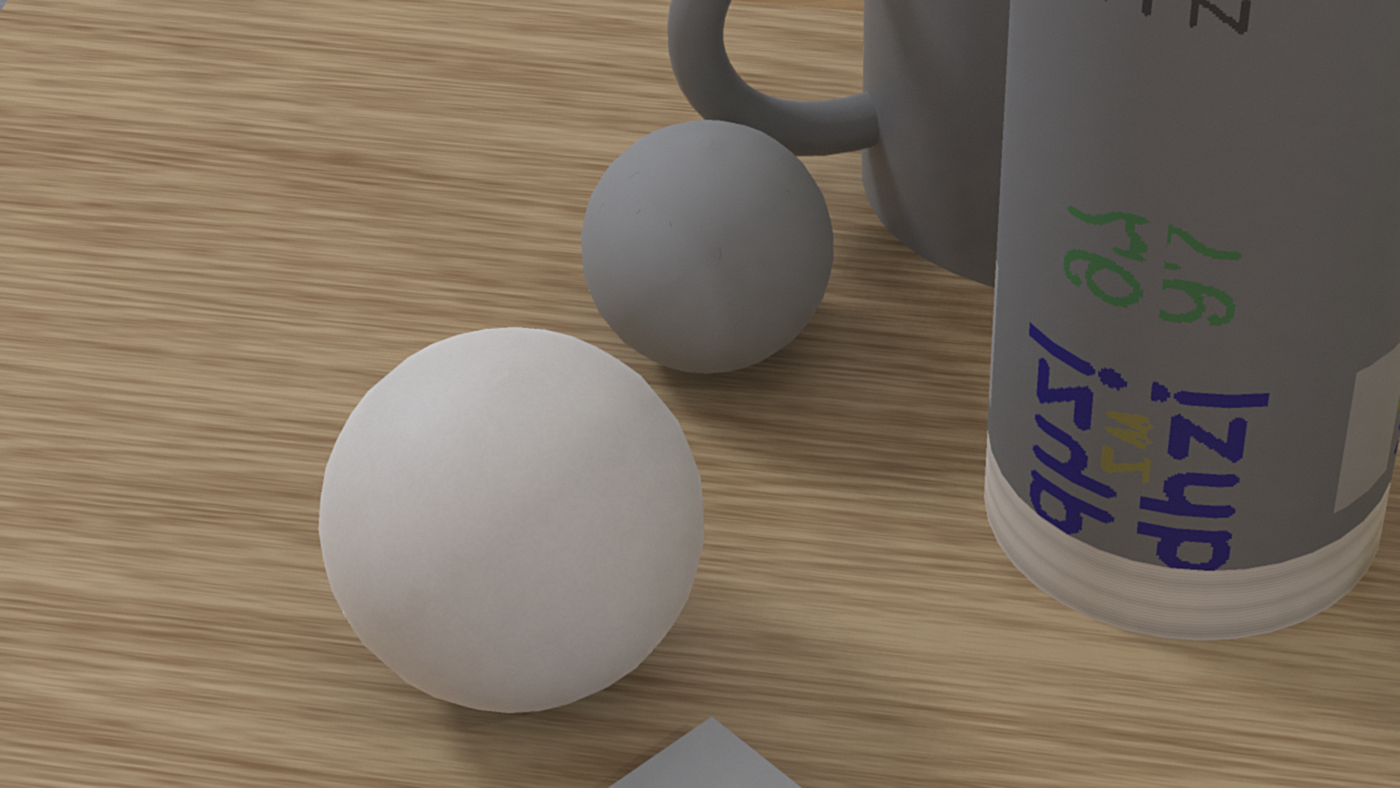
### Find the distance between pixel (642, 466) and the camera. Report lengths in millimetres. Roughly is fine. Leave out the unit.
395

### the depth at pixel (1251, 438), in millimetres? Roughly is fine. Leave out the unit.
404

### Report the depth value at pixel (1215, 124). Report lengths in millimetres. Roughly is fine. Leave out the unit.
369

